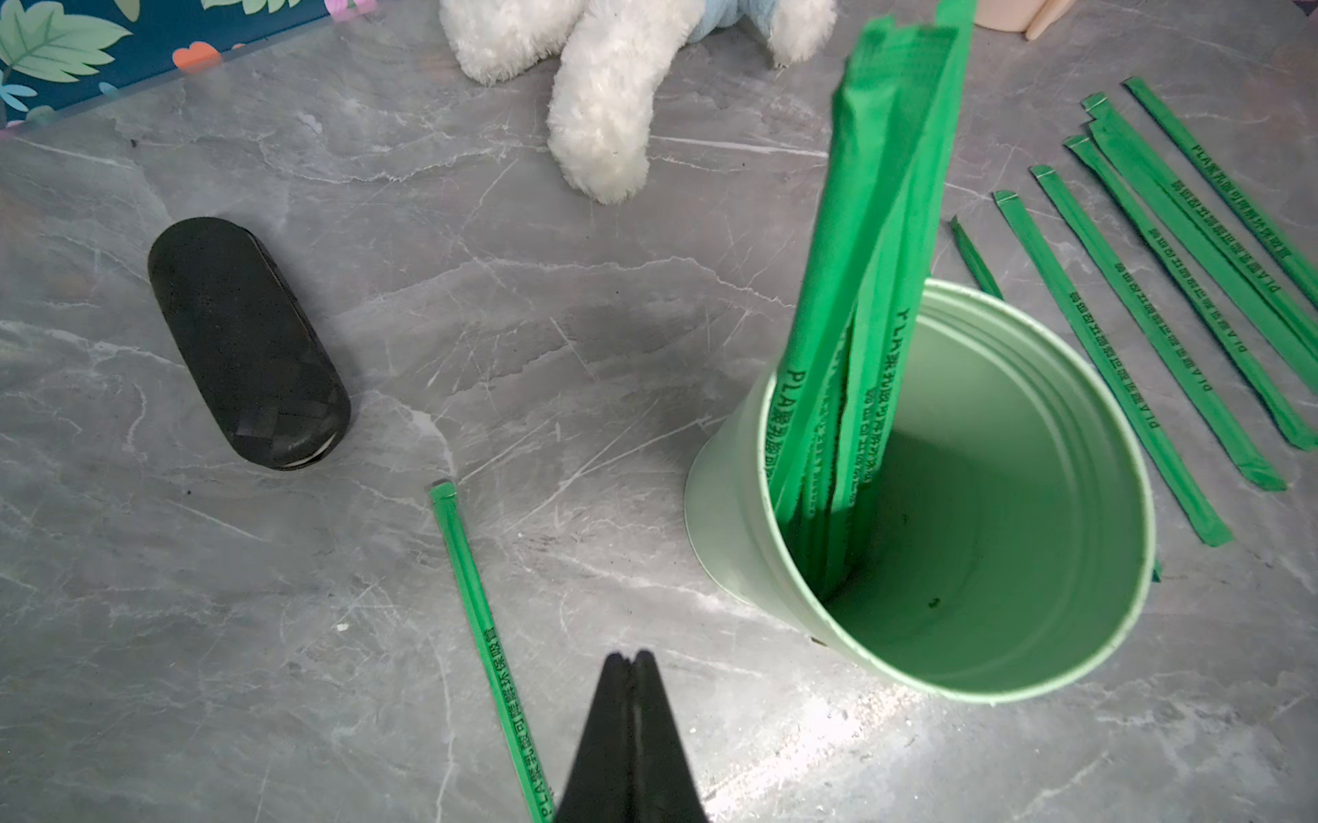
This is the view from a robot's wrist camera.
[request] To tow the black oblong case at pixel (244,335) toward the nearer side edge of the picture, do you pull it right?
[reply] no
[request] To centre the black oblong case at pixel (244,335) in the photo, should the black oblong case at pixel (244,335) be slid left or right, as seen from the camera?
[reply] right
